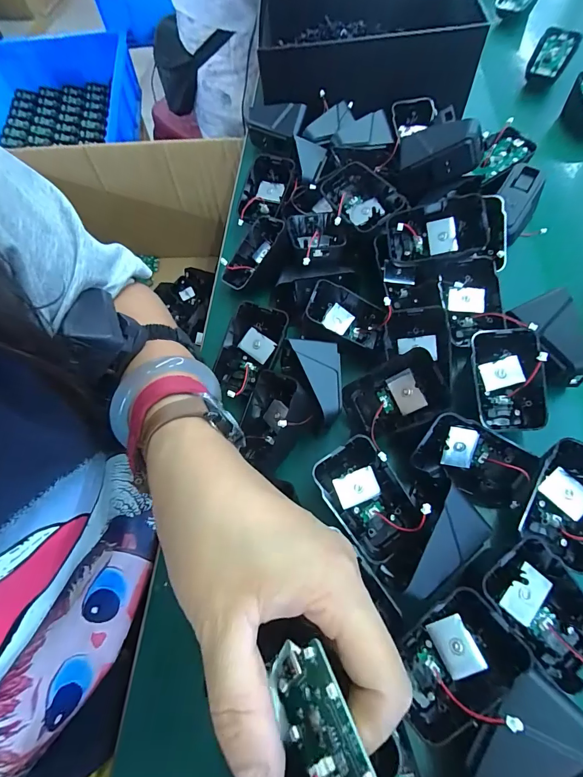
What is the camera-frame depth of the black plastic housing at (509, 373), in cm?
25.6
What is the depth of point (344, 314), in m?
0.28
